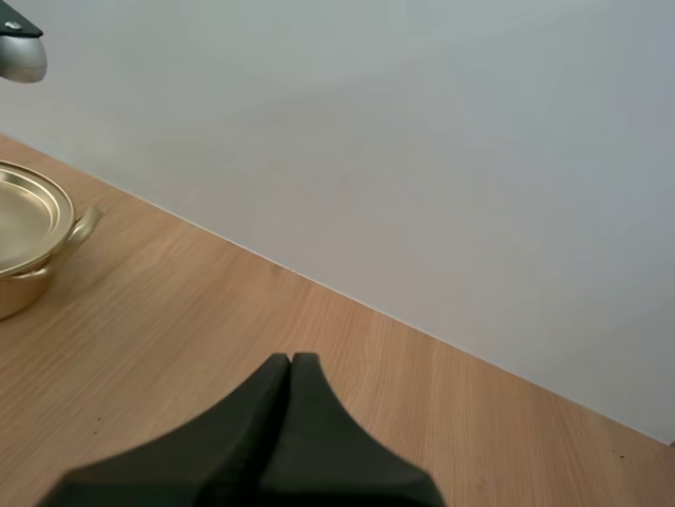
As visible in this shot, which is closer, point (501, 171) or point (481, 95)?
point (481, 95)

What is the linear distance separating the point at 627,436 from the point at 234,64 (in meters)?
0.62

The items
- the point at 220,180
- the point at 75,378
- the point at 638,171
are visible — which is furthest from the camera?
the point at 220,180

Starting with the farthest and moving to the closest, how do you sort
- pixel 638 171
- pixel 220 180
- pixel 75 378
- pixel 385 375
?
pixel 220 180 → pixel 385 375 → pixel 638 171 → pixel 75 378

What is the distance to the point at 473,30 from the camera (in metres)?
0.34

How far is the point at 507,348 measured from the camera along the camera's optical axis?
491 mm

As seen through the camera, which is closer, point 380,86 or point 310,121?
point 380,86

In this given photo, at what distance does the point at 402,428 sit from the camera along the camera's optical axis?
0.39 metres

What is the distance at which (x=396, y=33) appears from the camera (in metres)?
0.35

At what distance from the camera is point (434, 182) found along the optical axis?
16.15 inches

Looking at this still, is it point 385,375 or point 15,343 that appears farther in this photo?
point 385,375

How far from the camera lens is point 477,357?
0.51 m

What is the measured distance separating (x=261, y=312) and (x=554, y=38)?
0.37 m

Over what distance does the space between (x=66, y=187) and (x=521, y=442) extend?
593mm

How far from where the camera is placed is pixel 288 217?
18.72 inches

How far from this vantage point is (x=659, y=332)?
17.02 inches

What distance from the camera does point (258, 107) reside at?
416 mm

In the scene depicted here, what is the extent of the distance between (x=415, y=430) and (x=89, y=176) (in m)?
0.49

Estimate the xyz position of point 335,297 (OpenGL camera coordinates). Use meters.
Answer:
(-0.005, -0.049, -0.504)

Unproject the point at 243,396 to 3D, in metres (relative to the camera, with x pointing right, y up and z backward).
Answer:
(-0.020, -0.029, -0.084)

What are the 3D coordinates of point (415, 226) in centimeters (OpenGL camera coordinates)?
(8.0, 3.4, -44.0)

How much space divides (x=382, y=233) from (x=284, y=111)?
16.5 centimetres

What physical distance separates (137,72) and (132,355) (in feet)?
0.97
